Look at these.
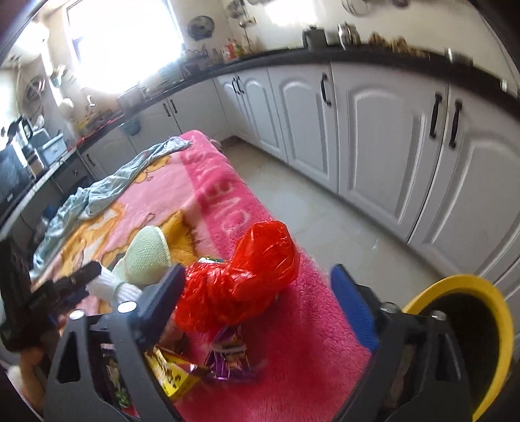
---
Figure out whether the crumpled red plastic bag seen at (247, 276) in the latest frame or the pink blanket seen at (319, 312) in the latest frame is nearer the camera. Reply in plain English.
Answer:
The pink blanket seen at (319, 312) in the latest frame and the crumpled red plastic bag seen at (247, 276) in the latest frame differ in depth, and the closer of them is the crumpled red plastic bag.
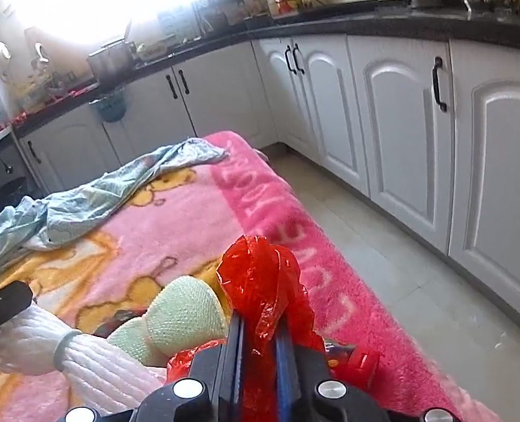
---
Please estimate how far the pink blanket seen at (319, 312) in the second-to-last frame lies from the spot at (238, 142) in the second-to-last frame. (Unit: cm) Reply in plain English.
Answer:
The straight-line distance between the pink blanket seen at (319, 312) in the second-to-last frame and the spot at (238, 142) in the second-to-last frame is 178.6 centimeters.
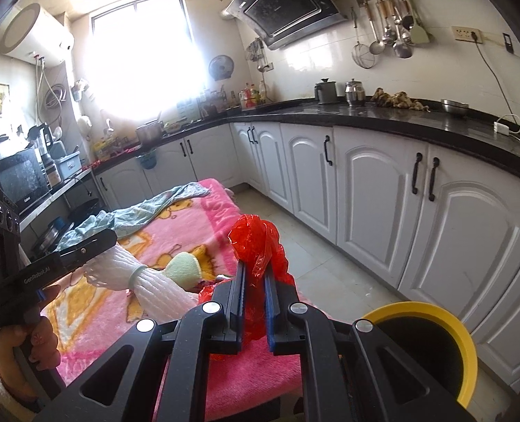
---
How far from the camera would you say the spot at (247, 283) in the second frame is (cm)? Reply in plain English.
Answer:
From the lens, the spot at (247, 283) in the second frame is about 11.7 centimeters away.
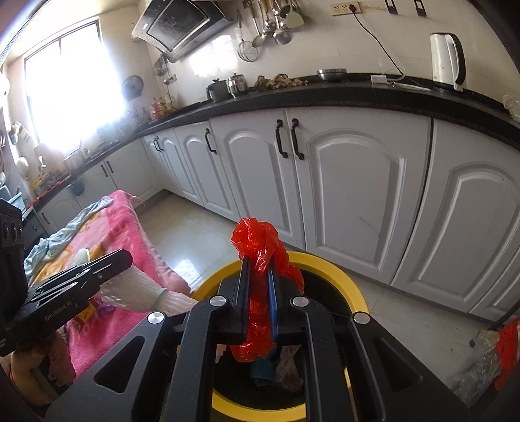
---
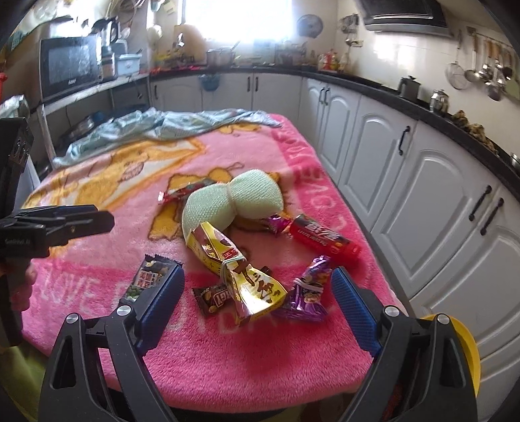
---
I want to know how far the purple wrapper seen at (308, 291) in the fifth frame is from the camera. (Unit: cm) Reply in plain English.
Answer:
The z-distance from the camera to the purple wrapper seen at (308, 291) in the fifth frame is 18.8 centimeters.
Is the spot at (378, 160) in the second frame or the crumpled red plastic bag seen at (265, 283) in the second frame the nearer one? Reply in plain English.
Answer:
Between the spot at (378, 160) in the second frame and the crumpled red plastic bag seen at (265, 283) in the second frame, the lens is nearest to the crumpled red plastic bag seen at (265, 283) in the second frame.
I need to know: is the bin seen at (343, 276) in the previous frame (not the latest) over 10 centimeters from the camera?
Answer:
yes
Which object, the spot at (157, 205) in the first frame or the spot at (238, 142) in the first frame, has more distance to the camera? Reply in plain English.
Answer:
Of the spot at (157, 205) in the first frame and the spot at (238, 142) in the first frame, the more distant from the viewpoint is the spot at (238, 142) in the first frame.
